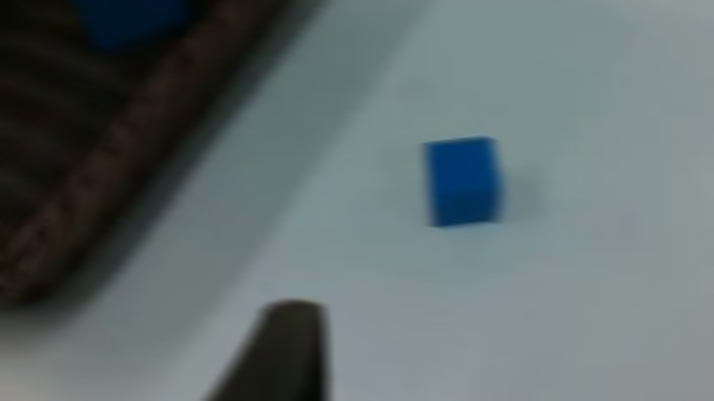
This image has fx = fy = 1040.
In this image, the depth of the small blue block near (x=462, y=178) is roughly 44 centimeters.
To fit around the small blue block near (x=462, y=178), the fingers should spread 3 centimeters.
